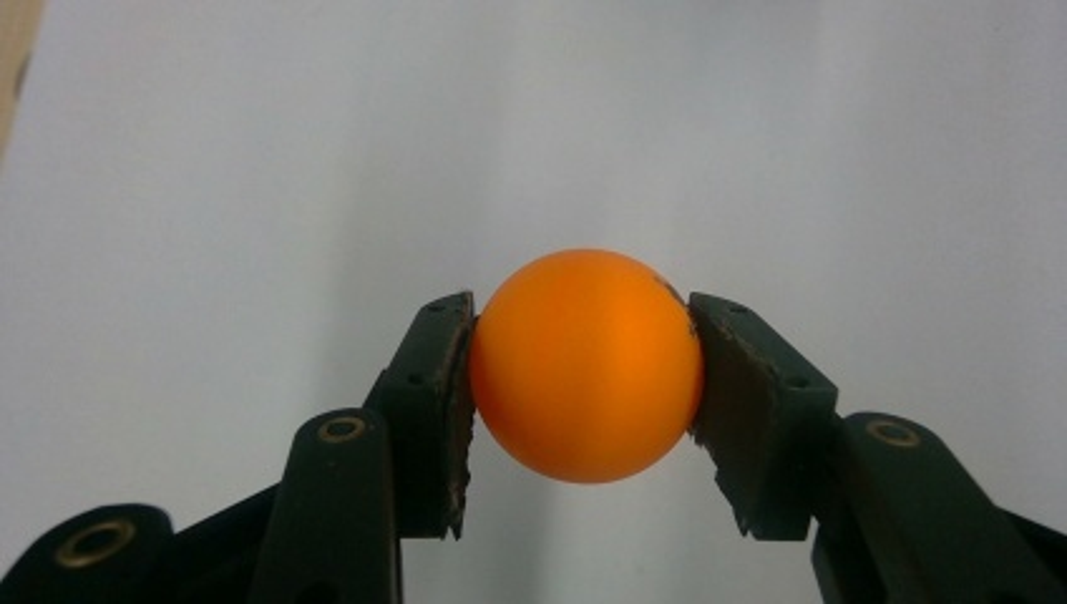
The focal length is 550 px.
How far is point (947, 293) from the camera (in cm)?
19.8
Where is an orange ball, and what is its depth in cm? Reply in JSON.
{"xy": [587, 366], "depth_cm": 7.5}
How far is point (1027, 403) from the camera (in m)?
0.189
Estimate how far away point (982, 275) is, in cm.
19.7
